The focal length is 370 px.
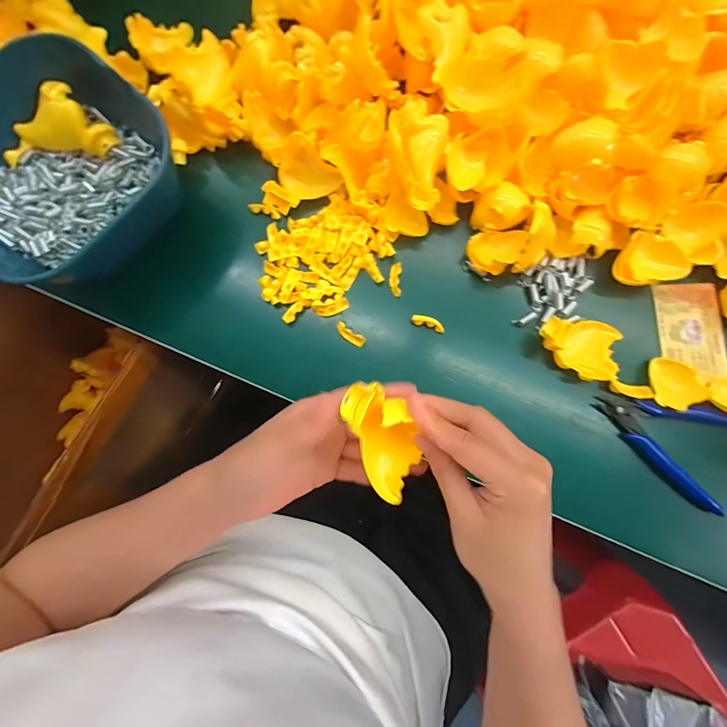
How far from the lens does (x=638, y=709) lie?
0.449 m

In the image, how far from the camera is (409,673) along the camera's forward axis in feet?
1.017

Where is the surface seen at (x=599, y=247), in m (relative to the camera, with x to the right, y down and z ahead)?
(0.201, -0.099, 0.315)

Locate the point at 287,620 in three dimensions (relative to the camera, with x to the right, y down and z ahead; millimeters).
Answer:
(-55, 187, 269)

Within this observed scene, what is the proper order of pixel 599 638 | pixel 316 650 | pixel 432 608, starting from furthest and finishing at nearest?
pixel 599 638 > pixel 432 608 > pixel 316 650

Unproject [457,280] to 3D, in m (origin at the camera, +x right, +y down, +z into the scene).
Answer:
(0.088, -0.078, 0.346)

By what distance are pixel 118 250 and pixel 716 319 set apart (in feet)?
1.703

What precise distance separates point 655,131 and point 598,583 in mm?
616

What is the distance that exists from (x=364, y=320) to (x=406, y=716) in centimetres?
31.9

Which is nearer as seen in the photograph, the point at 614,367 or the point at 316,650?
the point at 316,650

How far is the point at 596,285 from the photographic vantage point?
1.168 feet

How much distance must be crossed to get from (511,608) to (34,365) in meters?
0.816

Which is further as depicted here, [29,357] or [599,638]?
[29,357]

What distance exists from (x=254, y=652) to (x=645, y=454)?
0.327m

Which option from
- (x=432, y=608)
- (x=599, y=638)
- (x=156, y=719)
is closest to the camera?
(x=156, y=719)

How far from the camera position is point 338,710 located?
21.3cm

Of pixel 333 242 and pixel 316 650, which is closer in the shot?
pixel 316 650

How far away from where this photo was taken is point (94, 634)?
0.636 ft

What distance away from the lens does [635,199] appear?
30.2 centimetres

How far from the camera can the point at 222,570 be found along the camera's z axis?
0.932 feet

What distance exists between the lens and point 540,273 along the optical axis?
32.8cm

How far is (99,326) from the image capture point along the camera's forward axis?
0.755m

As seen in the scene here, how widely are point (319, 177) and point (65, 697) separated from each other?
0.391 meters
